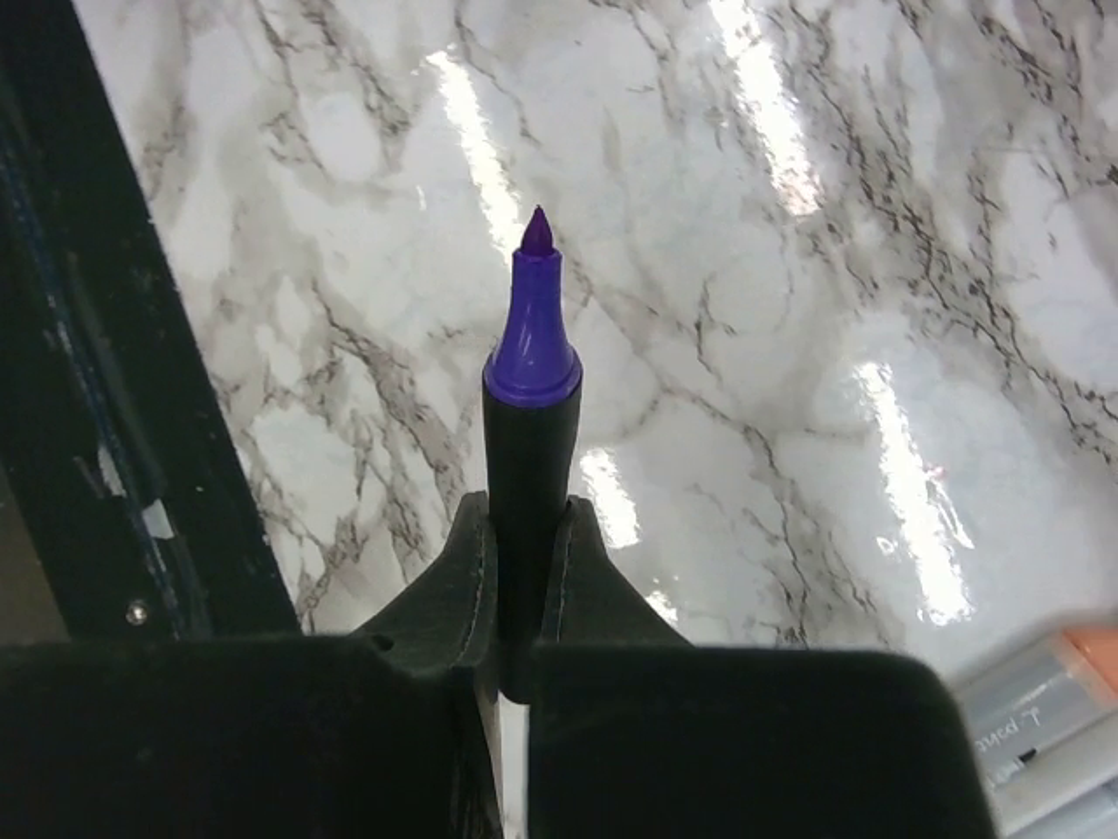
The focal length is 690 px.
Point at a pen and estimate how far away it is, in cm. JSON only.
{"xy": [533, 367], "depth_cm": 10.8}
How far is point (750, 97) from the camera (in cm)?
20.9
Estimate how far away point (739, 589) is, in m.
0.231
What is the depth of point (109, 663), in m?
0.033
